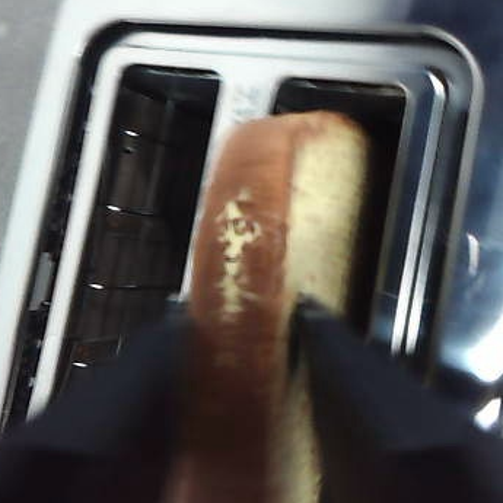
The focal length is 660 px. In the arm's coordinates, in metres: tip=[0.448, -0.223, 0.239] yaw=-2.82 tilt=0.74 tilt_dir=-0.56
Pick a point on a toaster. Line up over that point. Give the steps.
Toaster: pixel (388, 3)
Where the gripper would land: (474, 311)
Offset right in the picture ≈ 0.021 m (measured parallel to the ground, though from here the point appears left of the landing spot)
Offset up in the picture ≈ 0.077 m
Picture right, in the arm's axes = (cos(yaw), sin(yaw)) = (cos(-2.82), sin(-2.82)) = (-0.949, -0.316)
Picture up, in the arm's axes = (-sin(yaw), cos(yaw)) = (0.316, -0.949)
Move = offset right × picture right + offset up × picture up = 0.021 × (-0.949, -0.316) + 0.077 × (0.316, -0.949) = (0.004, -0.080) m
Goal = tip + move = (0.448, -0.223) + (0.004, -0.080) = (0.452, -0.303) m
Length of the move = √(0.004² + (-0.080)²) = 0.080 m
Lined up to begin with (within 0.02 m)? 0.080 ≥ 0.02, so no
